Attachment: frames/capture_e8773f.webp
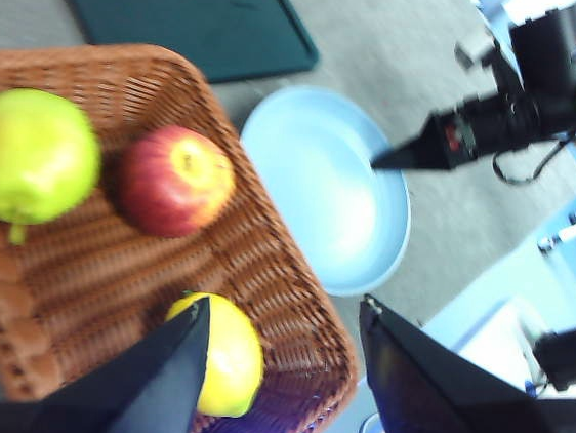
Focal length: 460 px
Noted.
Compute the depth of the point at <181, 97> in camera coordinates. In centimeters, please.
36.4cm from the camera.

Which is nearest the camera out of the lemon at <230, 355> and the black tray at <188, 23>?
the lemon

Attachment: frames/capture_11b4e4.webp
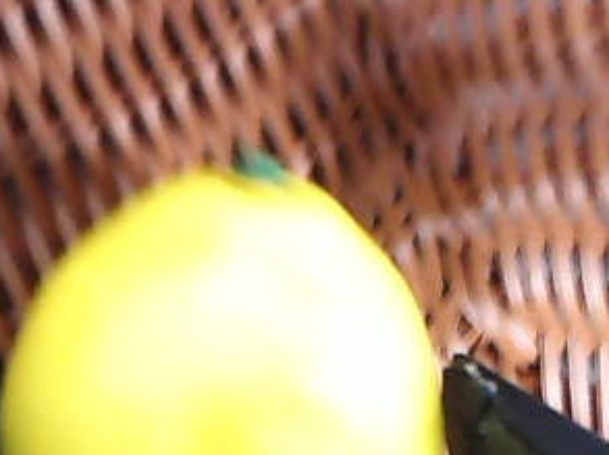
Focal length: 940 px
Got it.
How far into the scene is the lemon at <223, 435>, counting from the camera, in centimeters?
Close to 10.6cm.

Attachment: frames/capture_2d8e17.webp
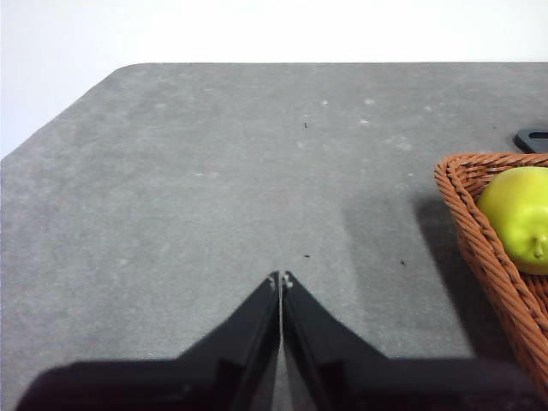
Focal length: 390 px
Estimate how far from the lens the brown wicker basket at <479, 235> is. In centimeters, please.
Estimated at 22.4cm.

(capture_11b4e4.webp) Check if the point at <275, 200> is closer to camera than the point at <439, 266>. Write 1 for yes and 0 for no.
1

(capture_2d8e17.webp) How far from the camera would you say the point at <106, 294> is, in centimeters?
Maybe 27.7cm.

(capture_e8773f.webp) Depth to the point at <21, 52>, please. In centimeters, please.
About 28.7cm.

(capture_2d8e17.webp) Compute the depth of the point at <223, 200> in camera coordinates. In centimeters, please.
36.8cm from the camera.

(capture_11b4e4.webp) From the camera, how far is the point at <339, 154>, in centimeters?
Roughly 15.9cm from the viewpoint.

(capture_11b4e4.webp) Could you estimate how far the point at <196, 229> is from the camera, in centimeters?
11.6cm or so.

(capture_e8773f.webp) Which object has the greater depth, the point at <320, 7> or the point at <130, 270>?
The point at <320, 7> sits farther back.

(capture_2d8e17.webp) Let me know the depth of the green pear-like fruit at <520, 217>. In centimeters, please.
About 23.2cm.

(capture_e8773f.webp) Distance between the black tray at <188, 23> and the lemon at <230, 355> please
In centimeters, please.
33.8cm

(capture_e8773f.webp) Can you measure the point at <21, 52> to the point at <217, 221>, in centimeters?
16.7cm

